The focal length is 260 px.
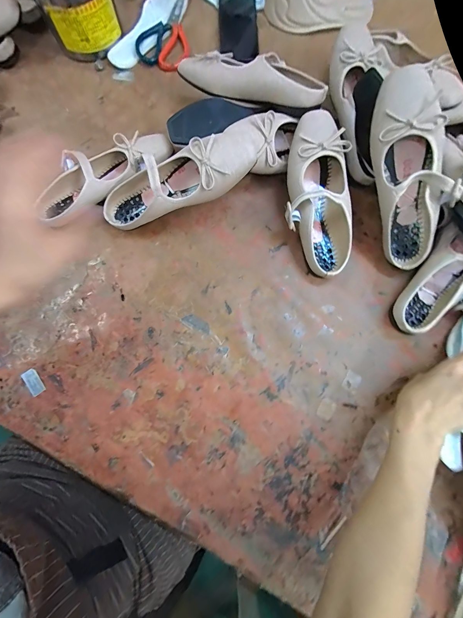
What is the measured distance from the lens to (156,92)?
508 millimetres

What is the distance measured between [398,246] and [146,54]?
1.979 ft

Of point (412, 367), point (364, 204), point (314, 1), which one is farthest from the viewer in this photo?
point (314, 1)

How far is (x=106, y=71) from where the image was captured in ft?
1.70

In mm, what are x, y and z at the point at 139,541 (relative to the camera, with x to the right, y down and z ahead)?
(-136, 343, 390)

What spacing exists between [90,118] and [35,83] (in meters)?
0.14

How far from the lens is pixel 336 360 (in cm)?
39.3

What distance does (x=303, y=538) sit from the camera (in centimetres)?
34.3

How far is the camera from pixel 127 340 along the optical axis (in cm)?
40.4

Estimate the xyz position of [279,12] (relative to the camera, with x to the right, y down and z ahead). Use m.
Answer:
(0.100, -0.619, 0.549)

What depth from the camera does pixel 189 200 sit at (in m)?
0.38

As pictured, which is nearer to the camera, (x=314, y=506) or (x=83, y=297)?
(x=314, y=506)

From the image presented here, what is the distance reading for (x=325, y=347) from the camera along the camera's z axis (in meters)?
0.40

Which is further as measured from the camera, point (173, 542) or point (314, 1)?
point (314, 1)

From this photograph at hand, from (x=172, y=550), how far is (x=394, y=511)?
33.3 centimetres

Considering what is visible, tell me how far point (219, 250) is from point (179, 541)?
0.47m

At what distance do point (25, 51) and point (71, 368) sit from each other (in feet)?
2.17

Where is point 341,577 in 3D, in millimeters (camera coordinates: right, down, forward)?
(107, 261, 258)

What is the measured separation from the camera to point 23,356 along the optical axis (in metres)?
0.40

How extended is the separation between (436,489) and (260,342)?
0.30 meters

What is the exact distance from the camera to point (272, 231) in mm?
443

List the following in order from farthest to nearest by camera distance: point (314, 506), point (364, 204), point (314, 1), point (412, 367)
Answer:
point (314, 1)
point (364, 204)
point (412, 367)
point (314, 506)

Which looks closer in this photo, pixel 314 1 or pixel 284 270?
pixel 284 270
